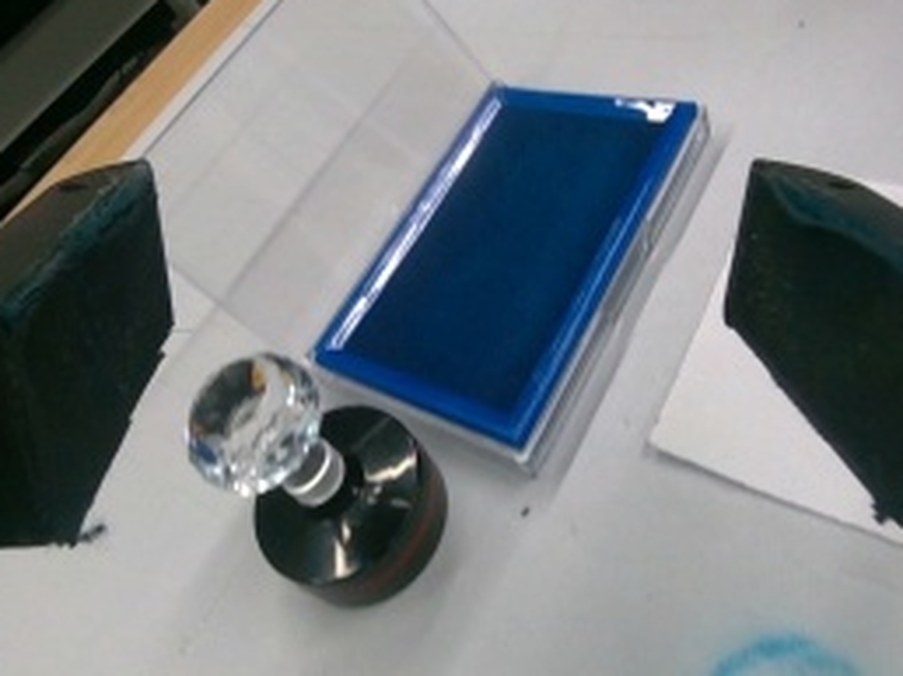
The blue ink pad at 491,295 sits 24.0 centimetres from the camera.
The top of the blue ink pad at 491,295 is 1.6 centimetres above the table.
